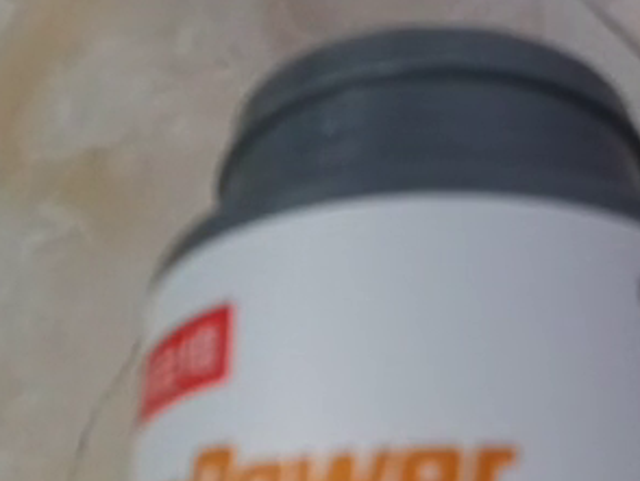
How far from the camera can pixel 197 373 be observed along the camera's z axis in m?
0.079

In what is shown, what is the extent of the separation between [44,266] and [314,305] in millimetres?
127

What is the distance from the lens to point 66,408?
178 millimetres

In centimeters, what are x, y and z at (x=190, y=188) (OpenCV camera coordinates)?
(-2.3, -0.9, 19.4)

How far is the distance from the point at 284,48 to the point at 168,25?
0.026m

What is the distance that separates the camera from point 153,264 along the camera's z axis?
0.188 m

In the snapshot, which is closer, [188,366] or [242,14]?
[188,366]

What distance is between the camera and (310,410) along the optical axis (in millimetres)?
71

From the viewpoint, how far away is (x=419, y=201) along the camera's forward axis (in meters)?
0.077

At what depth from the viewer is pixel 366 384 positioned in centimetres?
7.1

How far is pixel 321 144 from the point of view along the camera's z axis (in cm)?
8.9

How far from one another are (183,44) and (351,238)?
0.467ft

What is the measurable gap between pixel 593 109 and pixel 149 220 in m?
0.113

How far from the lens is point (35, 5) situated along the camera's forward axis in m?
0.225

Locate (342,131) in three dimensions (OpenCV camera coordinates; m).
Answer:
(0.002, -0.009, 0.088)

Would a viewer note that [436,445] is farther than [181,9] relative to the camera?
No

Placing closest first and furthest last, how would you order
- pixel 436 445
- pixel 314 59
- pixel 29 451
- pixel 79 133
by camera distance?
1. pixel 436 445
2. pixel 314 59
3. pixel 29 451
4. pixel 79 133

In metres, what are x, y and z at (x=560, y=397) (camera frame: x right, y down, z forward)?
(0.015, 0.010, 0.070)

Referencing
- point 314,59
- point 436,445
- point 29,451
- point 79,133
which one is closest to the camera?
point 436,445

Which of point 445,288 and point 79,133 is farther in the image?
point 79,133

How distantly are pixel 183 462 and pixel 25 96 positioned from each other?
151 millimetres

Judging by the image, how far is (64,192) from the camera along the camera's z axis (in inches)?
7.86
